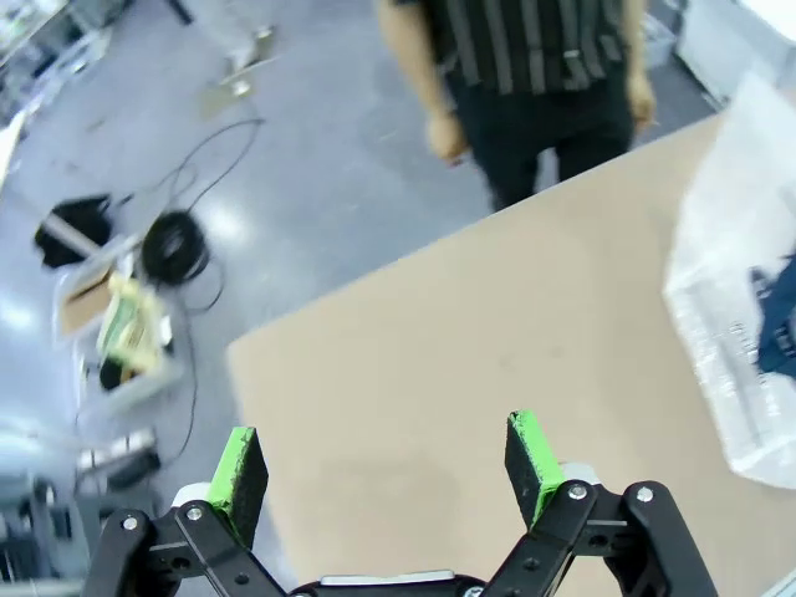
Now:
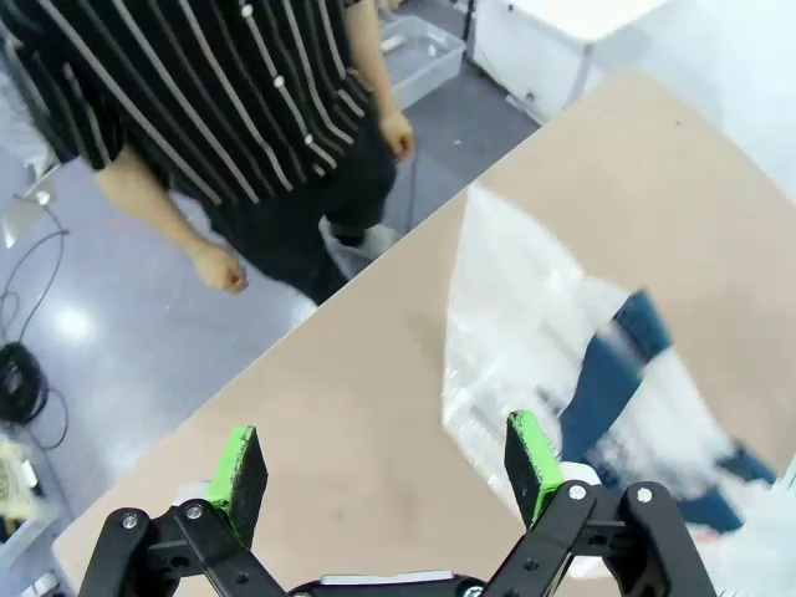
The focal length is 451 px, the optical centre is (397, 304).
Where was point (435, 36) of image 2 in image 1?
[646, 23]
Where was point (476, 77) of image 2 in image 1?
[679, 70]
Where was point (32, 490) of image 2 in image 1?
[163, 346]
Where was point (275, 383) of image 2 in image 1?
[523, 229]
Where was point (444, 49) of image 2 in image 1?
[653, 37]
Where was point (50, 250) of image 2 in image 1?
[240, 136]
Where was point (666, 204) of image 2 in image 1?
out of view
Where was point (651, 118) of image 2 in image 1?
out of view
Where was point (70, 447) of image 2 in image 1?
[216, 314]
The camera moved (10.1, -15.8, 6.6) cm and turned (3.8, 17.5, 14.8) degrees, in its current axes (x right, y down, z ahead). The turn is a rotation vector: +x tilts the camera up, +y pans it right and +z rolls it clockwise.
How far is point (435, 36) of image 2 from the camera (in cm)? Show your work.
Match in image 1: (646, 23)
Lens distortion: too large to triangulate
Depth ~ 187.5 cm
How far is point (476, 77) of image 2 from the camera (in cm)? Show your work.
Match in image 1: (679, 70)
Lens distortion: too large to triangulate
Depth ~ 196.2 cm
